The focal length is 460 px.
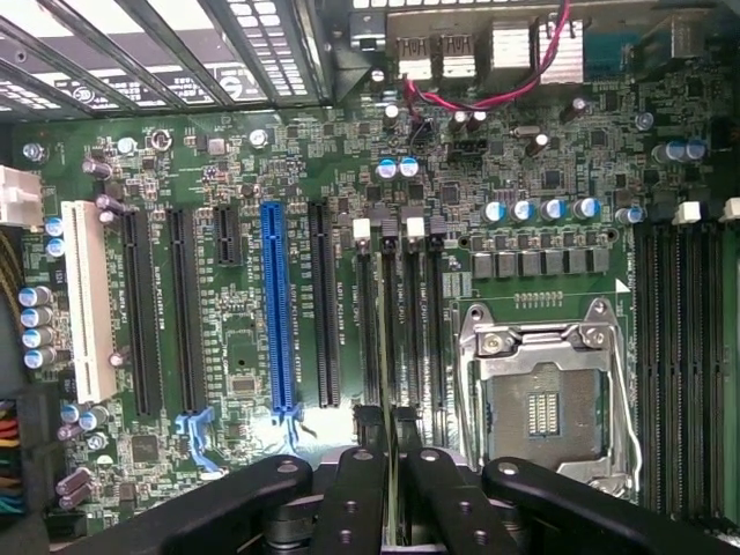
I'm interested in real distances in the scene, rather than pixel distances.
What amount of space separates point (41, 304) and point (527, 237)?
21.8 cm

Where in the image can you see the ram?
(391, 472)

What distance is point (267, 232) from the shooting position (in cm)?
19.4

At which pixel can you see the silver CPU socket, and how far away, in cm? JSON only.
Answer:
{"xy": [544, 399], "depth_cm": 20.3}

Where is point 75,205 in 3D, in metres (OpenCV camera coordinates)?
(-0.122, -0.032, 0.187)

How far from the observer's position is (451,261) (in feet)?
0.664

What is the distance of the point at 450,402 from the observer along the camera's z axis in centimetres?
20.4

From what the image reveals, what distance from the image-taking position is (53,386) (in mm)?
200

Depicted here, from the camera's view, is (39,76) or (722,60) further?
(722,60)

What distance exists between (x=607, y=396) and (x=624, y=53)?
0.492 ft

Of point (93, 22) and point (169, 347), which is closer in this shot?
point (93, 22)

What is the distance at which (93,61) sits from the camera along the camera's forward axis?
148 mm

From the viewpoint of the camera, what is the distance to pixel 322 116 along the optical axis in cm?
19.9

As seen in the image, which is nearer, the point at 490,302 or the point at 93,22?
the point at 93,22

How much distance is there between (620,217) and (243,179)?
168 millimetres

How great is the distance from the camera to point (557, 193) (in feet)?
0.660

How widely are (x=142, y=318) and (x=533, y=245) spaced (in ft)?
0.579

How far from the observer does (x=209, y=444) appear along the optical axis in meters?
0.206

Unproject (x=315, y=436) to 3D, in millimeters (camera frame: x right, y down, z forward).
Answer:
(-24, 69, 206)
